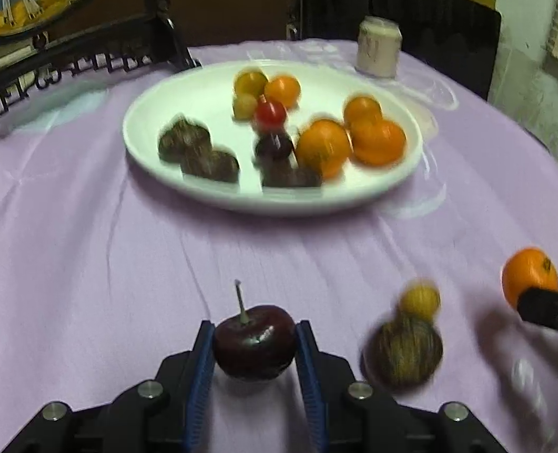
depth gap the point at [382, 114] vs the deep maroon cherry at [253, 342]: 17.9cm
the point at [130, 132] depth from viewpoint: 22.7cm
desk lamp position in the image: not found
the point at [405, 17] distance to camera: 165.4cm
